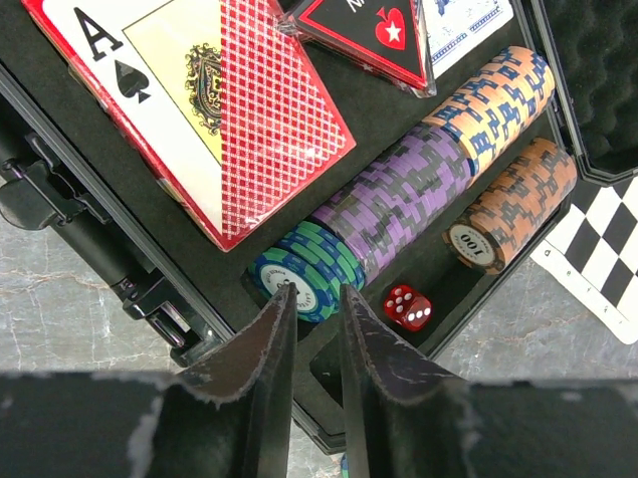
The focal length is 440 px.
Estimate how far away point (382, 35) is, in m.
0.156
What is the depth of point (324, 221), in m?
0.168
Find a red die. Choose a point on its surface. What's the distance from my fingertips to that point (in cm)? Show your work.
Where the fingertips would meet: pixel (317, 296), depth: about 14.9 cm
Red die: pixel (406, 303), depth: about 21.8 cm
Ahead = object depth - fingertip depth = 21.8 - 14.9 = 6.9 cm
Right of the fingertips: about 4.4 cm
Down from the fingertips: about 1.2 cm
Total distance = sqrt(ahead^2 + right^2 + down^2) = sqrt(6.9^2 + 4.4^2 + 1.2^2) = 8.3 cm
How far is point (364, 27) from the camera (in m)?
0.152
